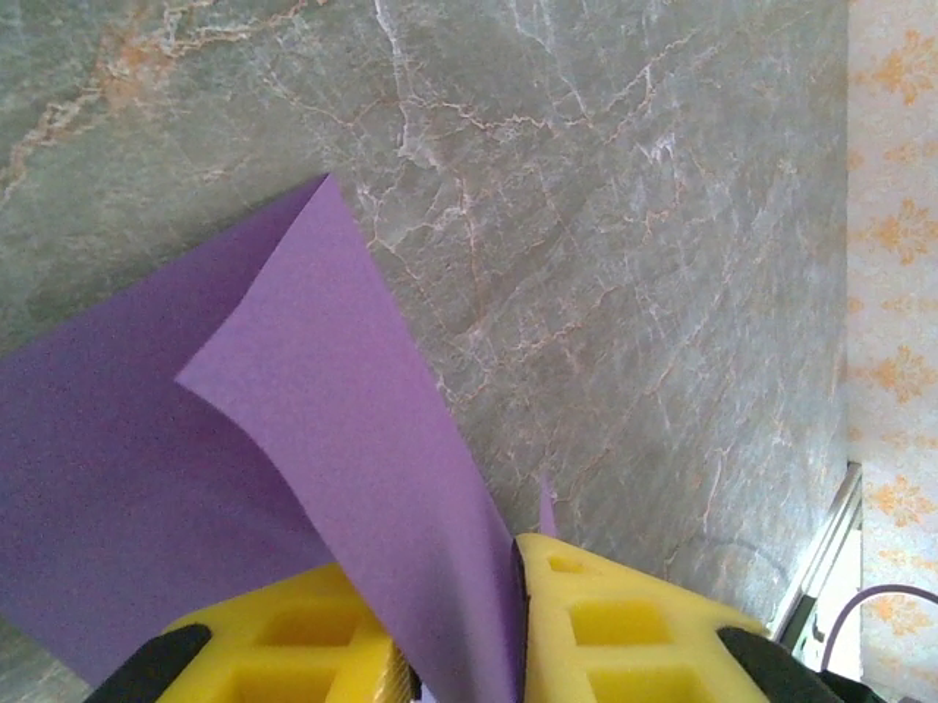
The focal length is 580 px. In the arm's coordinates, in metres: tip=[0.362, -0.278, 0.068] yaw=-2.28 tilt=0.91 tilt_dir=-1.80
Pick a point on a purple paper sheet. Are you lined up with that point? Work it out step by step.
Purple paper sheet: at (151, 508)
Where the gripper would land if lowered straight down: (295, 498)
Offset right in the picture ≈ -0.031 m
Offset up in the picture ≈ 0.007 m
Picture right, in the arm's axes = (cos(yaw), sin(yaw)) = (cos(-2.28), sin(-2.28)) = (-0.651, -0.759)
Picture up, in the arm's axes = (-sin(yaw), cos(yaw)) = (0.759, -0.651)
Move = offset right × picture right + offset up × picture up = -0.031 × (-0.651, -0.759) + 0.007 × (0.759, -0.651) = (0.025, 0.019) m
New position = tip + move = (0.362, -0.278) + (0.025, 0.019) = (0.387, -0.259) m
Length of the move = √(0.025² + 0.019²) = 0.031 m
Lined up (within 0.02 m)? 0.031 ≥ 0.02, so no
